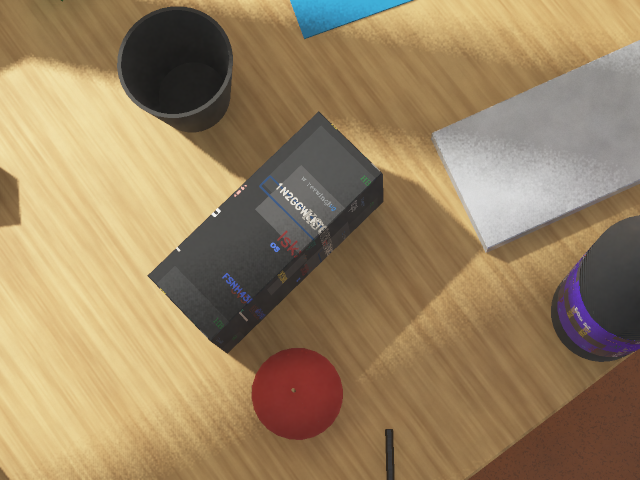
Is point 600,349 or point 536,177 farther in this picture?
point 536,177

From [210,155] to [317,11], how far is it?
14.7 centimetres

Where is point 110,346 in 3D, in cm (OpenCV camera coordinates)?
(-16.4, 8.4, 98.4)

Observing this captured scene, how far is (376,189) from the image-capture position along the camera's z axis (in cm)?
92.9

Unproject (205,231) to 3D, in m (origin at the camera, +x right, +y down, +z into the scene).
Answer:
(-0.082, -0.006, 0.899)

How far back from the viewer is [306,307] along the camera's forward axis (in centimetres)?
98.1

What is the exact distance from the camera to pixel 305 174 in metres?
0.902

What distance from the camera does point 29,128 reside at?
1.021 m

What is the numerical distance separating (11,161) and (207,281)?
0.231 metres

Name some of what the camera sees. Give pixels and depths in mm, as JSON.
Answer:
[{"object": "cup", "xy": [178, 67], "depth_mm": 1019}]

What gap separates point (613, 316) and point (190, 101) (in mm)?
404

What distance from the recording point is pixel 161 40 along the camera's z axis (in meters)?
0.976

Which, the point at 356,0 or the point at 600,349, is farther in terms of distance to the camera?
the point at 356,0

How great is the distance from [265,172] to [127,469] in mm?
258

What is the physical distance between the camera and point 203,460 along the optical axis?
37.92 inches

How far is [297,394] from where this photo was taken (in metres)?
0.906

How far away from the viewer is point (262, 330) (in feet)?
3.213
